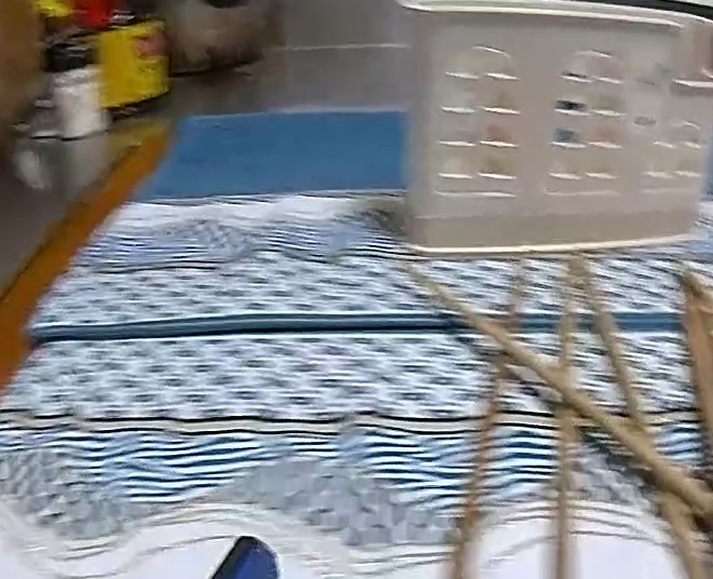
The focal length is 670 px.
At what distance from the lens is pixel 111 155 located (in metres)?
0.682

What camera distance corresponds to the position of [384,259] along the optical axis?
0.383m

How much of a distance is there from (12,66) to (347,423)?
2.019ft

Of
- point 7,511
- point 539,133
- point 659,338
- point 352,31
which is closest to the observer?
point 7,511

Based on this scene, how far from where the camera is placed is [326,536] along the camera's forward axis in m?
0.222

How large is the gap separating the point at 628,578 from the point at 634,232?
9.81 inches

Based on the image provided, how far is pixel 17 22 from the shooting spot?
0.615 metres

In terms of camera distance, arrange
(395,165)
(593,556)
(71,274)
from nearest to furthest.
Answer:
(593,556) < (71,274) < (395,165)

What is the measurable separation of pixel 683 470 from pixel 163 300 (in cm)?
27.6

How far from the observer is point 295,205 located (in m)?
0.460

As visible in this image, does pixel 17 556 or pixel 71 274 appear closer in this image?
pixel 17 556

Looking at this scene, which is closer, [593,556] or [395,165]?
[593,556]

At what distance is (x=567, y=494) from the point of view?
227mm

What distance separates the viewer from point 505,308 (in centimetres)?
33.1

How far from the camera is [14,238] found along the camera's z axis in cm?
51.9

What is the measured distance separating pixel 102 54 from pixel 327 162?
1.424ft

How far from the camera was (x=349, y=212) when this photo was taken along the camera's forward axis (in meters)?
0.443

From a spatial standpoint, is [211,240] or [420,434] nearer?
[420,434]

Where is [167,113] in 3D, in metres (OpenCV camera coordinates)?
(-0.245, -0.223, 0.806)

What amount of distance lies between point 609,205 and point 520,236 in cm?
5.7

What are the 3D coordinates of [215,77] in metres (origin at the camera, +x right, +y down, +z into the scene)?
(-0.225, -0.323, 0.972)

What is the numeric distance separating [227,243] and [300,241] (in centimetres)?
4.8

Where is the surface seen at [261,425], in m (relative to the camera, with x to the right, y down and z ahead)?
(-0.041, 0.055, 0.274)
